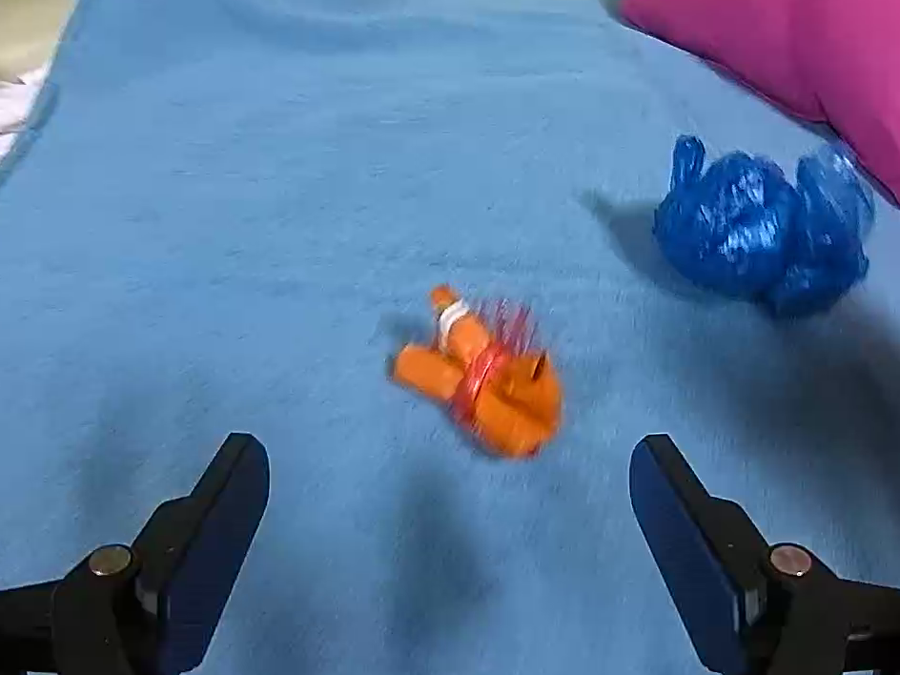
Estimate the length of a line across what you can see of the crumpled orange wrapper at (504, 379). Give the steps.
Real span ≈ 5.8 cm
Edge pixels: (436, 327), (559, 421)
Apparent span = √((559 - 436)² + (421 - 327)²) = 155 px
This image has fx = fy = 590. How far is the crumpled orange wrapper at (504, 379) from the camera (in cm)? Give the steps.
Depth = focal length × real span / apparent span = 590 × 5.8 / 155 = 22.1 cm
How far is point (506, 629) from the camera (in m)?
0.165
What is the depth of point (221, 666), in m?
0.153
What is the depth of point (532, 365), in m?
0.208
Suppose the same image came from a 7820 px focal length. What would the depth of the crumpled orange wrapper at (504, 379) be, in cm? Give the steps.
Depth = focal length × real span / apparent span = 7820 × 5.8 / 155 = 292.6 cm
